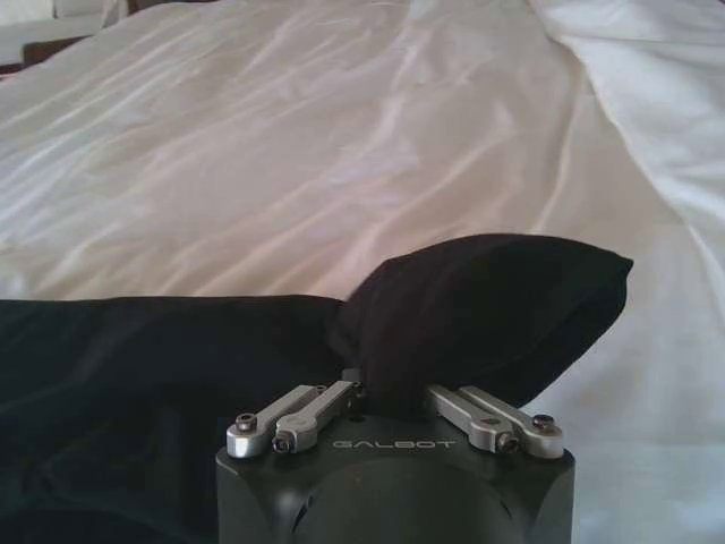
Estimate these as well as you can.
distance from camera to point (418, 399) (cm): 17
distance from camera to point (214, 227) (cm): 45
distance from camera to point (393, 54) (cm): 69
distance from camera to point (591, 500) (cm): 23
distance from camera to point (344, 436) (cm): 14
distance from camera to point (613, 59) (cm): 50
